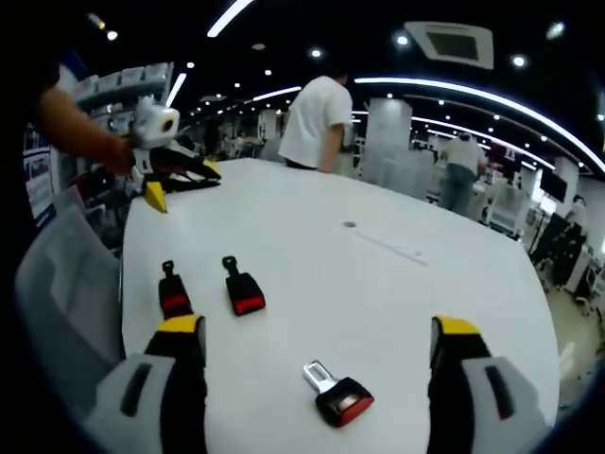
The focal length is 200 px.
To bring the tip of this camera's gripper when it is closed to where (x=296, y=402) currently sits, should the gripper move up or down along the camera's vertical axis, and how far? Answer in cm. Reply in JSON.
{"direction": "down", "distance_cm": 12.8}

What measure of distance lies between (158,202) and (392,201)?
882 mm

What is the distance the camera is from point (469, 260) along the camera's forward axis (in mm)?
443

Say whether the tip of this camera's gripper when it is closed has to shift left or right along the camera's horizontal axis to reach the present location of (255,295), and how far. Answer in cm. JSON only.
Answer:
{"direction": "left", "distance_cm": 8.1}

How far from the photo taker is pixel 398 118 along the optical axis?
4.299 m

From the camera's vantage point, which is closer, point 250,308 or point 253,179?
point 250,308

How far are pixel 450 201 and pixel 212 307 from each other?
270.9 centimetres

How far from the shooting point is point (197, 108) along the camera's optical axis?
4.827m

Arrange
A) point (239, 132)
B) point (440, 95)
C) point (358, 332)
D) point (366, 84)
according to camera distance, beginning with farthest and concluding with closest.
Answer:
1. point (239, 132)
2. point (366, 84)
3. point (440, 95)
4. point (358, 332)

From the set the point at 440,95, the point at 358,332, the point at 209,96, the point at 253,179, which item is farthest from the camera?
the point at 209,96

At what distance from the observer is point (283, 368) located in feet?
0.659

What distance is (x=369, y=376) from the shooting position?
192mm

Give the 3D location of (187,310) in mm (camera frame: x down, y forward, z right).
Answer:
(119, 241, -182)

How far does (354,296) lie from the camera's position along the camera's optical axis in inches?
12.83

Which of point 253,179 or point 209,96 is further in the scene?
point 209,96

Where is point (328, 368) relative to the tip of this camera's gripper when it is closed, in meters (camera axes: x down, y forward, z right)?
(0.109, 0.080, 0.020)

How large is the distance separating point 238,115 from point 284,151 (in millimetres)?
5696

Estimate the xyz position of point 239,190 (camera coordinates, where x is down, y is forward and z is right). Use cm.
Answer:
(-18.4, 84.9, -31.4)

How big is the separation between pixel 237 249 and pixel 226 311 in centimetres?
18.2

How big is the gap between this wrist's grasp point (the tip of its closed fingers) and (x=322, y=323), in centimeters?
16.4

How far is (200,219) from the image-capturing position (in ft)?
1.808

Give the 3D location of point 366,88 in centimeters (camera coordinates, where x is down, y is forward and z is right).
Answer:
(-386.3, 421.9, 153.5)

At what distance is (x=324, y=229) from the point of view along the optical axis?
1.803 feet

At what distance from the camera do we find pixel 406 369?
0.642 feet

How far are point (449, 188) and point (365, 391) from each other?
104.46 inches

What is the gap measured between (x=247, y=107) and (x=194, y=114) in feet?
6.003

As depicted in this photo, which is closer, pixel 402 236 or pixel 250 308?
pixel 250 308
